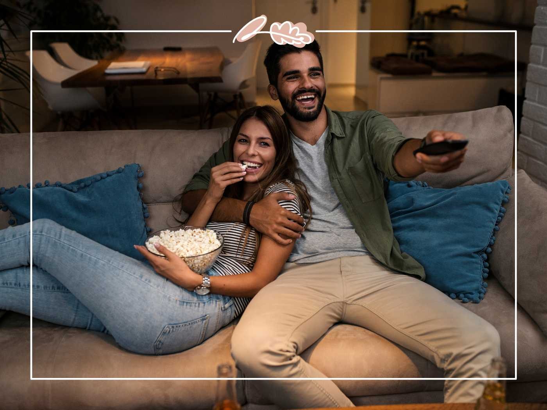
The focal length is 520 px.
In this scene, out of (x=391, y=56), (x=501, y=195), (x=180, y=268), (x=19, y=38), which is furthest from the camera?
(x=391, y=56)

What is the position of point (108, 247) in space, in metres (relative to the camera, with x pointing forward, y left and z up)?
(1.65, 0.52, -0.13)

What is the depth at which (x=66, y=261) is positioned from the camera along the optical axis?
1346mm

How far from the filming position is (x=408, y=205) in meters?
1.67

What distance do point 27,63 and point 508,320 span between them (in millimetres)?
4393

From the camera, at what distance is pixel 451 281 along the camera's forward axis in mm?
1520

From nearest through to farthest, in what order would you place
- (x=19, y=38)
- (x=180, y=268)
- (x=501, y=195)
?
(x=180, y=268) < (x=501, y=195) < (x=19, y=38)

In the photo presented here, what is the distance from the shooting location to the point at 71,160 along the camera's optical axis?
177 cm

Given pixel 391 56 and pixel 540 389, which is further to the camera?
pixel 391 56

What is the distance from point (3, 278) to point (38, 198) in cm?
32

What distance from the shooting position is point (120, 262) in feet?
4.42

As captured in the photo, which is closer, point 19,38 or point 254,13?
point 19,38

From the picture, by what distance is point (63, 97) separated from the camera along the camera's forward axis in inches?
151

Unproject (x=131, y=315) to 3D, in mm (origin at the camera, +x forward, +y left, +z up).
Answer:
(1286, 349, -272)

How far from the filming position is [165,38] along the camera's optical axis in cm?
586

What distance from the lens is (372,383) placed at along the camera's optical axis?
52.7 inches

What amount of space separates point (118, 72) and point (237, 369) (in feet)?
8.82

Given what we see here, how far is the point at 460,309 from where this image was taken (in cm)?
132

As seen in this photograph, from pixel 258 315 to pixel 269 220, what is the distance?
0.90 ft

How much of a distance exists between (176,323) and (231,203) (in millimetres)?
424

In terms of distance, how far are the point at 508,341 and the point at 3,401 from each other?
129cm

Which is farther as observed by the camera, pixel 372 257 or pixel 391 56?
pixel 391 56

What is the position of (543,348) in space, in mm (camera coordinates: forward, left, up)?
(1343, -694, -370)
